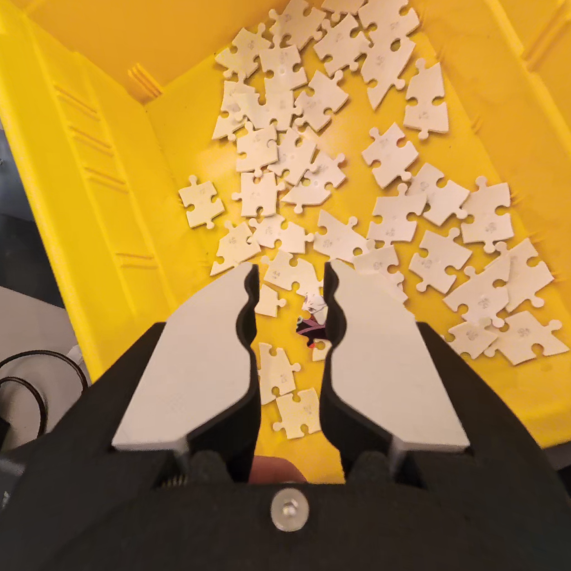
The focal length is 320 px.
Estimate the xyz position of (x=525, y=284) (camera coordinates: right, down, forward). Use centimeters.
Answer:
(13.0, 0.0, 16.9)

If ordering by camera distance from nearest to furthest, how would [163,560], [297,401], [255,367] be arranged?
[163,560] → [255,367] → [297,401]

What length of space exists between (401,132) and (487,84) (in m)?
0.045

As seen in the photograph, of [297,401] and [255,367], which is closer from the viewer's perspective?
[255,367]

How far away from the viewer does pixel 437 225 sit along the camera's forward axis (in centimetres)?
18.4

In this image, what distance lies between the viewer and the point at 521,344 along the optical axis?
16.9cm

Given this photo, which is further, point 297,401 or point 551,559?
point 297,401

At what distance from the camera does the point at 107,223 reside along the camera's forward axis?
6.17 inches

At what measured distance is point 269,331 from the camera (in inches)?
8.23

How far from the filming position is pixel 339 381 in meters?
0.074

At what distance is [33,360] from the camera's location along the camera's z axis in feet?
0.912

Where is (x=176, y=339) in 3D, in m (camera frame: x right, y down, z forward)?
(-0.030, 0.015, 0.087)

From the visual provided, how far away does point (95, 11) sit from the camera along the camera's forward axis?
6.92 inches

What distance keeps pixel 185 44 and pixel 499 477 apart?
10.50 inches

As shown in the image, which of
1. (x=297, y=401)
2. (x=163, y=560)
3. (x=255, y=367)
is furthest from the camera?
(x=297, y=401)

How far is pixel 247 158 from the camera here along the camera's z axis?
212 millimetres

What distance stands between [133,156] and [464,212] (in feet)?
0.654

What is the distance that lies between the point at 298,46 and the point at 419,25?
7.3 centimetres

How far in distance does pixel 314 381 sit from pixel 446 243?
115 mm

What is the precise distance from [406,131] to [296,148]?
0.220ft

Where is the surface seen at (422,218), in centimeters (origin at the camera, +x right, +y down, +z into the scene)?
(8.1, -3.9, 18.6)

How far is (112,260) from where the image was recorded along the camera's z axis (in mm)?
151

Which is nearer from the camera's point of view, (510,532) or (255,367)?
(510,532)
